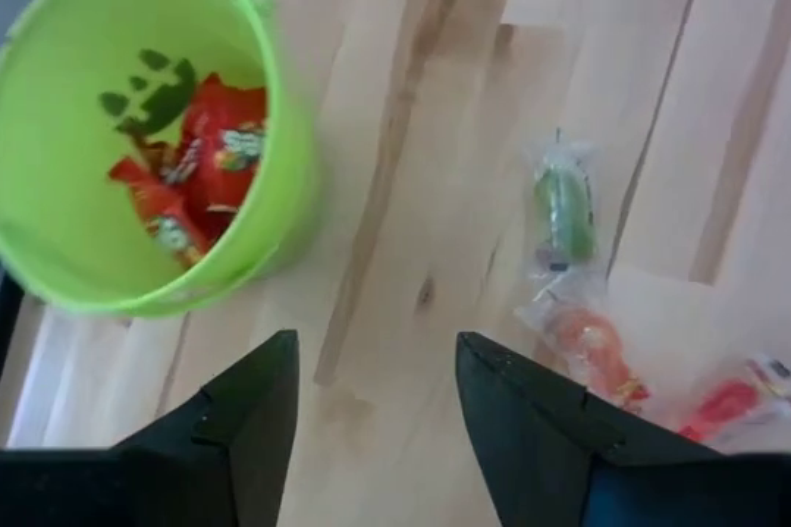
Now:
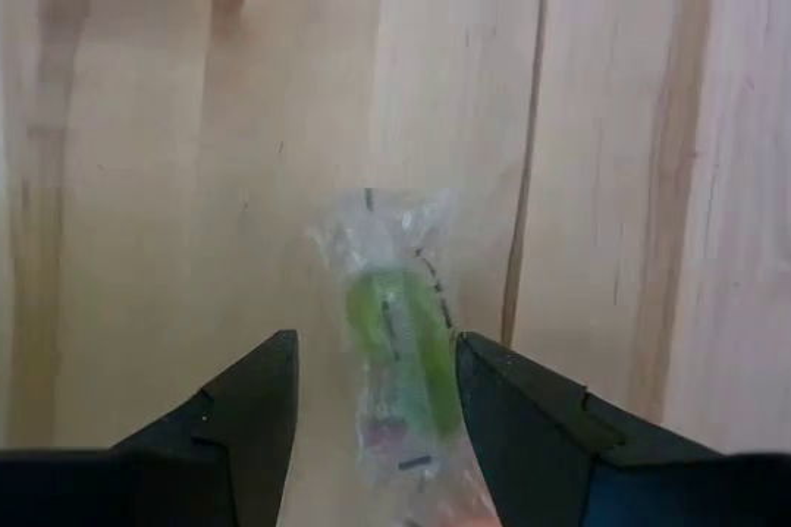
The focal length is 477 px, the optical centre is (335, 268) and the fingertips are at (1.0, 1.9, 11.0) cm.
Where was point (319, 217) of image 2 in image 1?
[530, 143]
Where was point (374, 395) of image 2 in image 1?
[541, 233]
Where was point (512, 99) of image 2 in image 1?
[648, 94]
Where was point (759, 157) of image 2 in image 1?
out of view
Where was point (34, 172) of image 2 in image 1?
[396, 114]
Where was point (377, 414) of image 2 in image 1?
[540, 248]
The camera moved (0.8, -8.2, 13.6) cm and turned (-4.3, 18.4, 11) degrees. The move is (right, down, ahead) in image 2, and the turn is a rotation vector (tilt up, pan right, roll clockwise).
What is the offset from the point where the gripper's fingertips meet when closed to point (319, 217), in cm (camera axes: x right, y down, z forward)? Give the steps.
Match in image 1: (530, 143)
Lens distortion: small
Without the rotation = (530, 143) rotated by (4.3, -18.4, -11) degrees = (341, 94)
Shift in y = 94 - 217 = -123 px
Pixels from centre = 94 - 268 = -174 px
Depth = (focal length * move down - pixels from centre * move ahead) / shift = (477 * (-8.2) - (-174) * 13.6) / (-123) = (-3911.4 - (-2366.4)) / (-123) = -1545 / (-123) = 12.6 cm
Right of the camera = (x - centre x) * depth / focal length = (319 - 335) * 12.6 / 477 = -0.4 cm
Down from the camera = (y - centre y) * depth / focal length = (217 - 268) * 12.6 / 477 = -1.3 cm
Offset = (right, down, depth) - fingertips = (-0.4, -1.3, 12.6) - (1.0, 1.9, 11.0) = (-1.4, -3.2, 1.6) cm
Would the fingertips close on that exact spot? no
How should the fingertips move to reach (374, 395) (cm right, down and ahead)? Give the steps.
Match in image 1: (541, 233)
Lens distortion: small
Without the rotation = (541, 233) rotated by (4.3, -18.4, -11) degrees = (366, 179)
Shift in y = 179 - 395 = -216 px
Pixels from centre = 179 - 268 = -89 px
Depth = (focal length * move down - pixels from centre * move ahead) / shift = (477 * (-8.2) - (-89) * 13.6) / (-216) = (-3911.4 - (-1210.4)) / (-216) = -2701 / (-216) = 12.5 cm
Right of the camera = (x - centre x) * depth / focal length = (374 - 335) * 12.5 / 477 = 1.0 cm
Down from the camera = (y - centre y) * depth / focal length = (395 - 268) * 12.5 / 477 = 3.3 cm
Offset = (right, down, depth) - fingertips = (1.0, 3.3, 12.5) - (1.0, 1.9, 11.0) = (0.0, 1.4, 1.5) cm
Would the fingertips close on that exact spot? no
